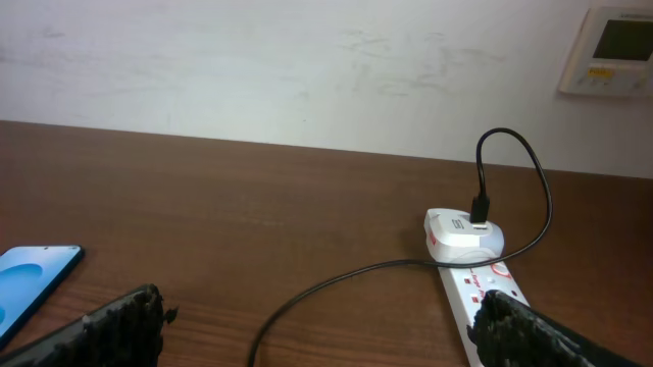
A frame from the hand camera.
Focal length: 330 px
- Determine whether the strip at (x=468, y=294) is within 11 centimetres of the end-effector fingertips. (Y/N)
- N.
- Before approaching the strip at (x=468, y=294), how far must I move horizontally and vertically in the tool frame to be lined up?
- 13.1 centimetres right, then 14.5 centimetres down.
